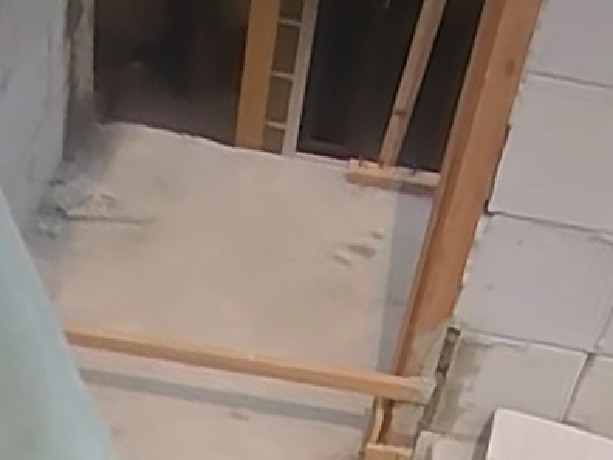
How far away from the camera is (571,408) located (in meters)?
1.564

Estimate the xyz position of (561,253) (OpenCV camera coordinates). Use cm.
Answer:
(33.7, 3.1, 143.4)

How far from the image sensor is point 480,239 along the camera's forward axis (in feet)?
4.726

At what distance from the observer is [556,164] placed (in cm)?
136.8

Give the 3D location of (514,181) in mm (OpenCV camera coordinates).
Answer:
(264, -61, 1377)

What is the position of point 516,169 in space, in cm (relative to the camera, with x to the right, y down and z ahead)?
(26.5, -7.6, 136.9)

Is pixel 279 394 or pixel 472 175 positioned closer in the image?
pixel 472 175

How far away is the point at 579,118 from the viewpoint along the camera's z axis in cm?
133.1

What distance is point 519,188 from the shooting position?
1.384 m

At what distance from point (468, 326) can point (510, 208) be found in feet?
0.655

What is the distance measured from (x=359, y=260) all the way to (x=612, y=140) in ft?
3.423

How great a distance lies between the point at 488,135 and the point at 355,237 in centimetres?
102.6

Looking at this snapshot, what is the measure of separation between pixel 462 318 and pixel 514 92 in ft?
1.120

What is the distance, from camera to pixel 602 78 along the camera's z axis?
1.289m

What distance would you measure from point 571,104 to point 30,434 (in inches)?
45.46

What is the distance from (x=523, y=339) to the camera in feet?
4.990

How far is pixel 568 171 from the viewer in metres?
1.370

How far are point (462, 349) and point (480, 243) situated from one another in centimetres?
17.9

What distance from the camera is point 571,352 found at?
1513 millimetres
